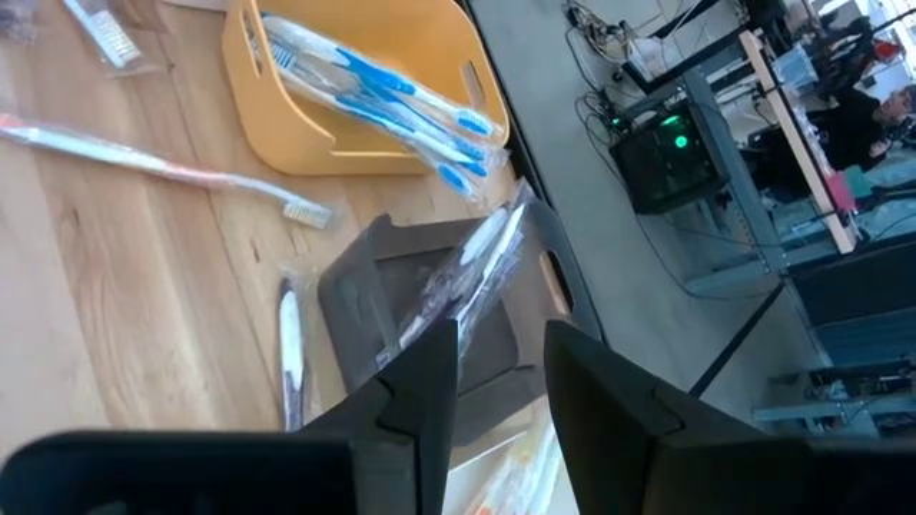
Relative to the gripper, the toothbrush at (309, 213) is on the left.
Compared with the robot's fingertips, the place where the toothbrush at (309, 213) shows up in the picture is higher.
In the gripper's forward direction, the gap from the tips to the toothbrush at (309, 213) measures 0.213 m.
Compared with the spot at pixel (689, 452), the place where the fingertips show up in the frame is higher.
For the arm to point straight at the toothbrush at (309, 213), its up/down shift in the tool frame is 0.027 m down.
